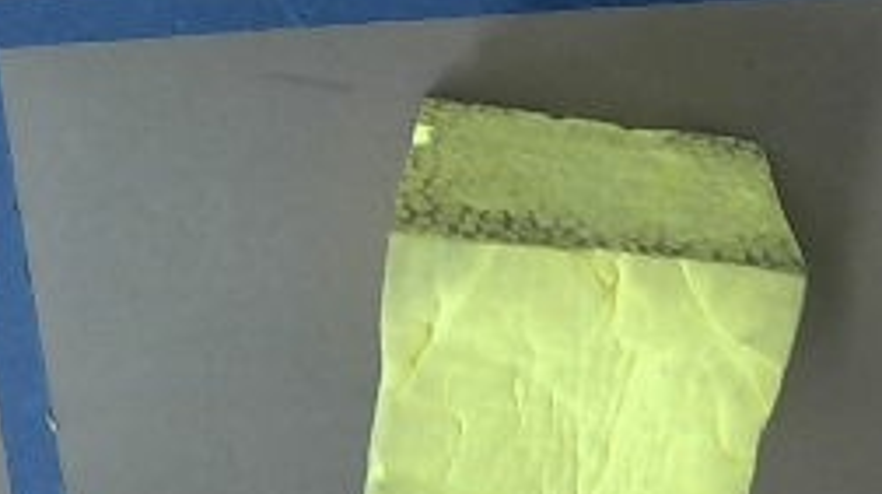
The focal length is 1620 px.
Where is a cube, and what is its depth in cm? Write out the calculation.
Position in the image: (579, 376)
Edge pixels: (384, 349), (776, 402)
Apparent span = sqrt((776 - 384)^2 + (402 - 349)^2) = 396 px
Physical span: about 5.6 cm
Distance from the camera = focal length * physical span / apparent span = 1620 * 5.6 / 396 = 22.9 cm
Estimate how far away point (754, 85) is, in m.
0.280
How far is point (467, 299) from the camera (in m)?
0.226
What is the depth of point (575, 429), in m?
0.233
